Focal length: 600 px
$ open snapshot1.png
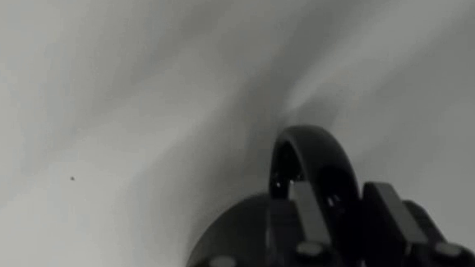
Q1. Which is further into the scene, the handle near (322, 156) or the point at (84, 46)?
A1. the point at (84, 46)

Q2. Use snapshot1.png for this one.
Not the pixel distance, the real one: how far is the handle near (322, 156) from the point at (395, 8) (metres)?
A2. roughly 0.090 m

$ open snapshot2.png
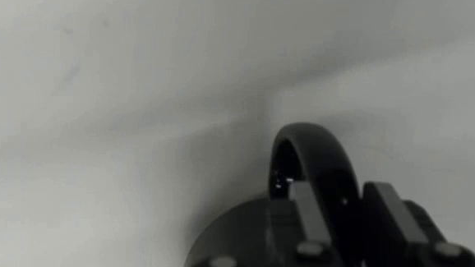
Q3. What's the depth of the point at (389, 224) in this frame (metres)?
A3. roughly 0.145 m

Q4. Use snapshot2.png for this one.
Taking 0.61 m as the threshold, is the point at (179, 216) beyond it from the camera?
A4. no

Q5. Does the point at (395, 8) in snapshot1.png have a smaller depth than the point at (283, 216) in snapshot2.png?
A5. no

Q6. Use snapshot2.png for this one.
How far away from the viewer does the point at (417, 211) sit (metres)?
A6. roughly 0.152 m

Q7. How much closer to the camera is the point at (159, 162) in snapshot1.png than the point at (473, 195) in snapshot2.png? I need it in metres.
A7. 0.041 m

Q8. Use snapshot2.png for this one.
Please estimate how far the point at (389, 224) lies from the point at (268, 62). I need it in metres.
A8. roughly 0.135 m

